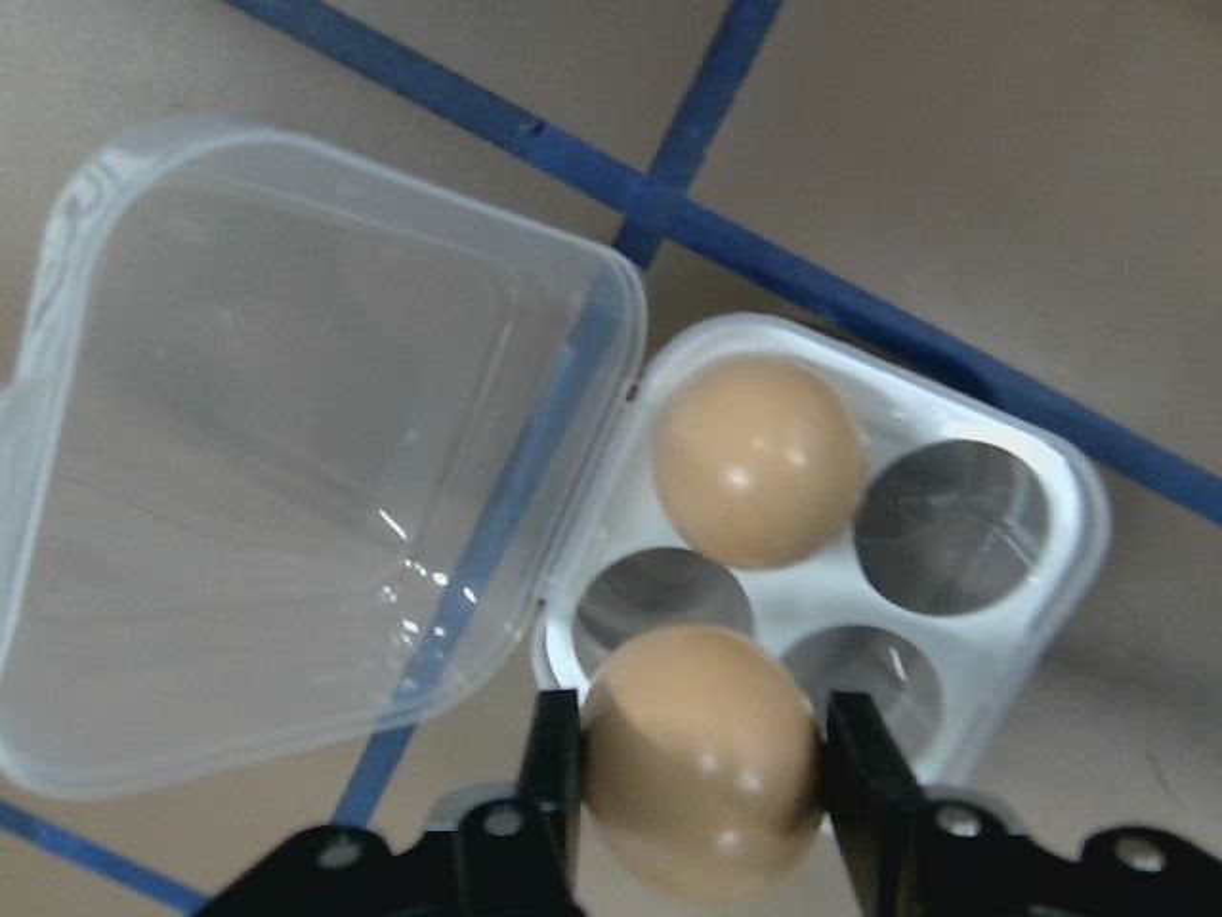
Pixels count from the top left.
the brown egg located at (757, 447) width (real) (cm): 4
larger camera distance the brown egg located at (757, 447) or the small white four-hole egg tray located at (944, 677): small white four-hole egg tray
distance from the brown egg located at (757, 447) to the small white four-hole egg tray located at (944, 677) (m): 0.08
